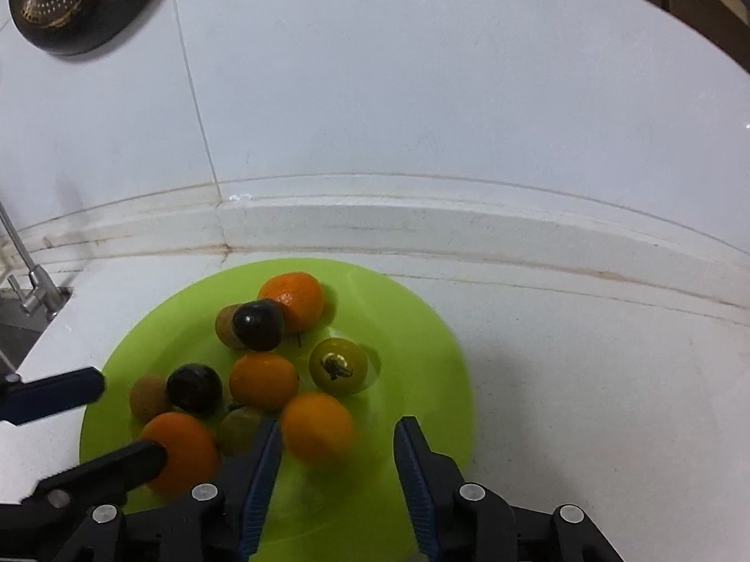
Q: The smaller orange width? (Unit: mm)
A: 36 mm, roughly.
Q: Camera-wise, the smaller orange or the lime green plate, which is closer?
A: The nearer one is the smaller orange.
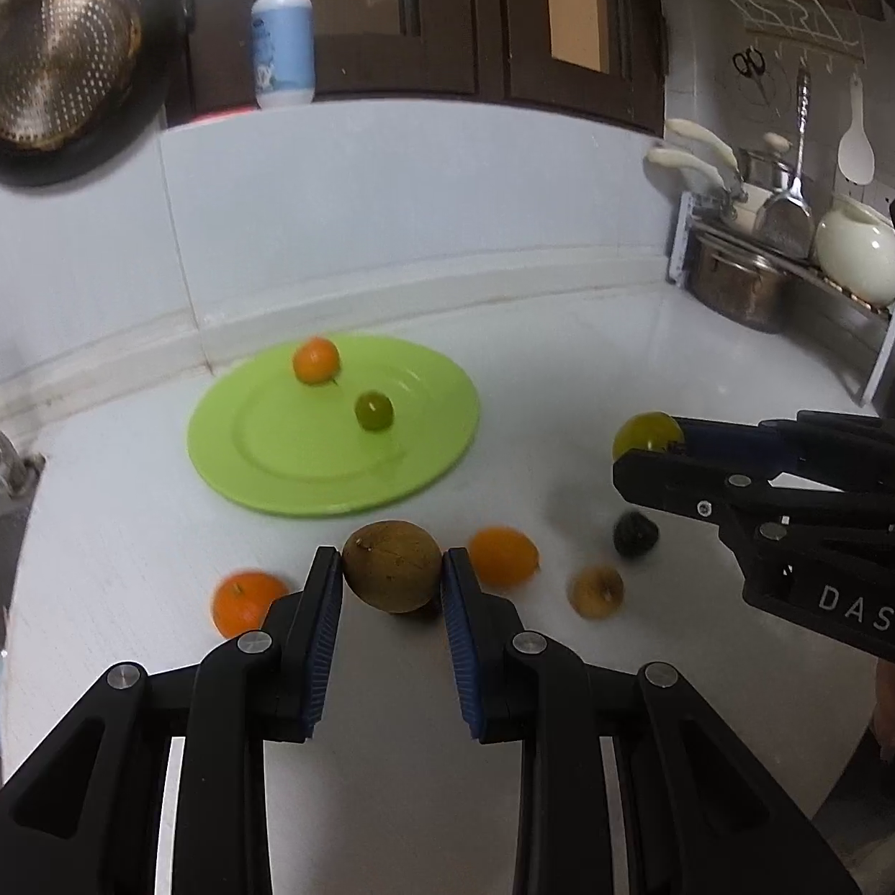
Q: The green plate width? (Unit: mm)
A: 214 mm, roughly.
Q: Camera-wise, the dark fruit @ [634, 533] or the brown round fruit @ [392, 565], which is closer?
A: The nearer one is the brown round fruit.
